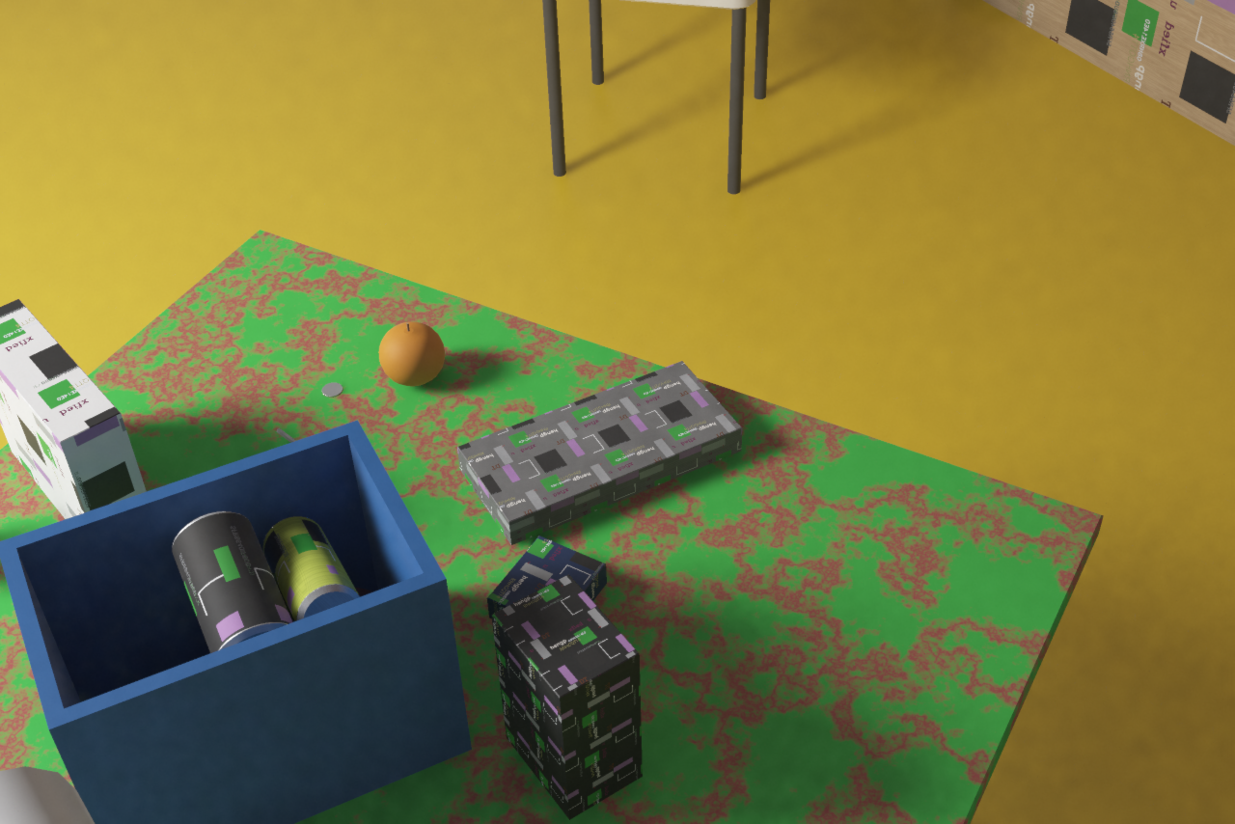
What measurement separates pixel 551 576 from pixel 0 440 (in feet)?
5.716

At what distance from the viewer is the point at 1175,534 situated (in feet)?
8.547

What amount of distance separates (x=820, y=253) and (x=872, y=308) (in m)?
0.197

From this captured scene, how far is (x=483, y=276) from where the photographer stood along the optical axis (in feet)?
10.365

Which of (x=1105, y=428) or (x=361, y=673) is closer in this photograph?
(x=361, y=673)

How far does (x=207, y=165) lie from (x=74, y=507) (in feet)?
6.966

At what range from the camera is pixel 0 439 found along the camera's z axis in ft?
9.333

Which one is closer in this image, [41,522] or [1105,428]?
[41,522]

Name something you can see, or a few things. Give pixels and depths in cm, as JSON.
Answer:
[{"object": "coin", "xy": [332, 390], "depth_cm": 169.2}]

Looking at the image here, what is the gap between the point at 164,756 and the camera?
46.47 inches

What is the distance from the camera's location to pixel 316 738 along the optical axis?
4.095 ft

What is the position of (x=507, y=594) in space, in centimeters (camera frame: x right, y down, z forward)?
(-10.0, 16.6, 144.0)

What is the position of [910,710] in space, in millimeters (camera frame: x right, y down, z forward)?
(253, 258, 1369)

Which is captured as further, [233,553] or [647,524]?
[647,524]

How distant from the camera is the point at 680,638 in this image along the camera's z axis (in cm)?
143.4

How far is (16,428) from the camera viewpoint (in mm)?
1543

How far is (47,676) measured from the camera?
1.143 metres

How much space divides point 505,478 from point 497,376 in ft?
0.629
